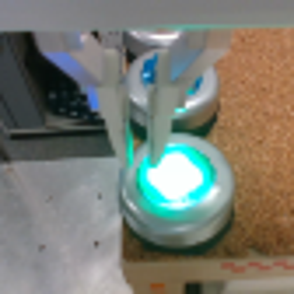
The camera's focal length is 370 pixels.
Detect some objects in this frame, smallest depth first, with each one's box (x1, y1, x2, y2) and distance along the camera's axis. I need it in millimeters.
- silver round push light: [119, 133, 234, 248]; 201 mm
- silver round push light: [126, 49, 220, 130]; 246 mm
- silver round push light: [122, 32, 182, 56]; 291 mm

